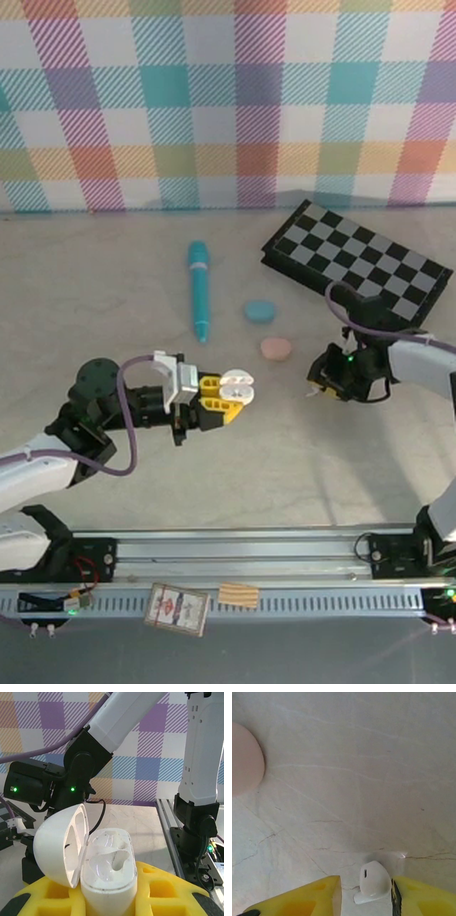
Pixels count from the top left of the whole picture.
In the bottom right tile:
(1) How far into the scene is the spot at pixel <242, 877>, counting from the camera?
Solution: It's about 20.9 centimetres away.
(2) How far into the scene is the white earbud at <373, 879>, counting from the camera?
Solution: It's about 9.4 centimetres away.
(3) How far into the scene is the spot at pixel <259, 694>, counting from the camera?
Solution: It's about 10.5 centimetres away.
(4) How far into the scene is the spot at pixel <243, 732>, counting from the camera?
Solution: It's about 11.1 centimetres away.
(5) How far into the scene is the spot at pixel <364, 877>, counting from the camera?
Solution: It's about 9.6 centimetres away.
